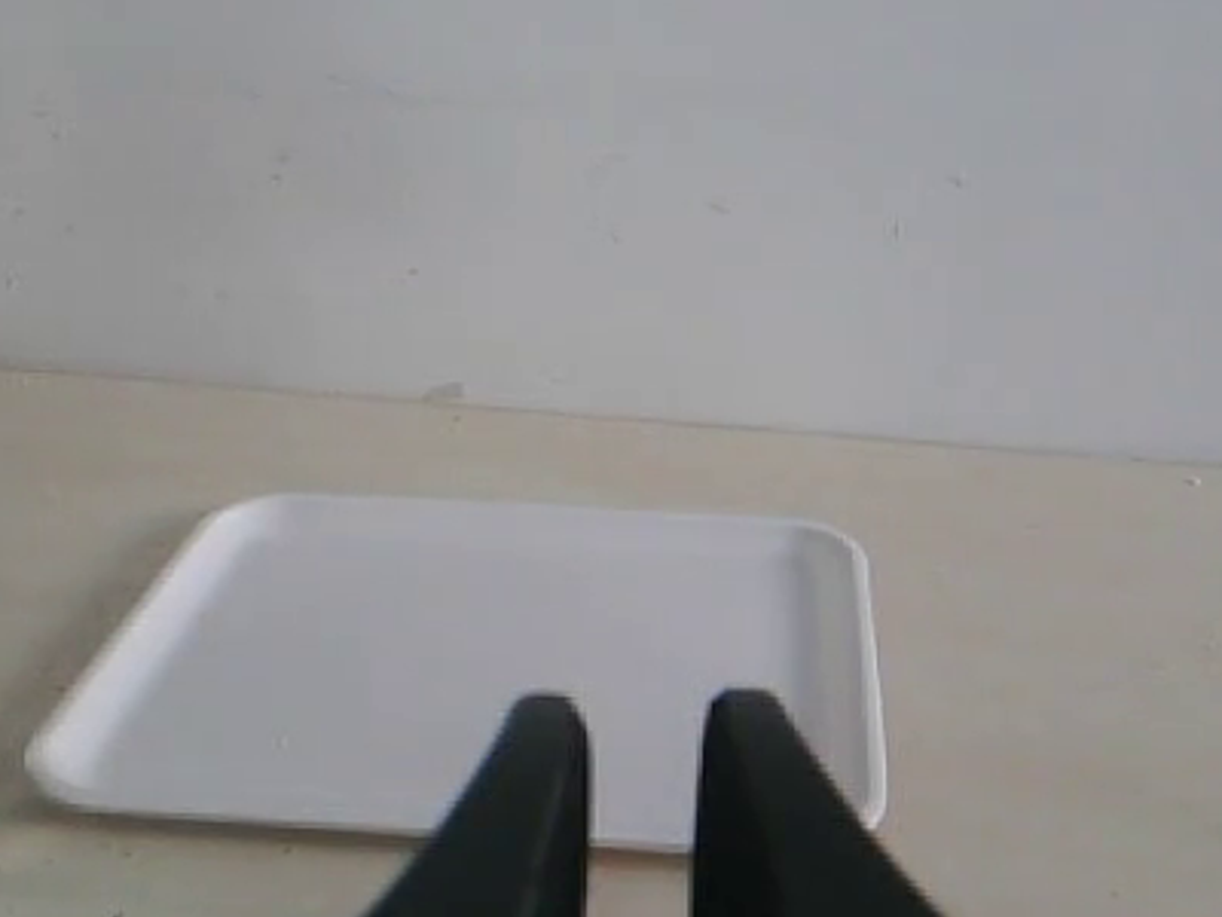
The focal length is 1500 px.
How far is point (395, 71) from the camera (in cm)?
65.8
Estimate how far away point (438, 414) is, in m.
0.713
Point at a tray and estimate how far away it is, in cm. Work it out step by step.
Location: (328, 658)
Edges: (102, 649), (877, 694)
Size in pixels = sqrt((877 - 102)^2 + (694 - 649)^2) = 776 px
Physical size: about 26.0 cm
Depth = focal length * physical size / size in pixels = 1500 * 26.0 / 776 = 50.3 cm
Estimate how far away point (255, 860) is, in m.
0.433
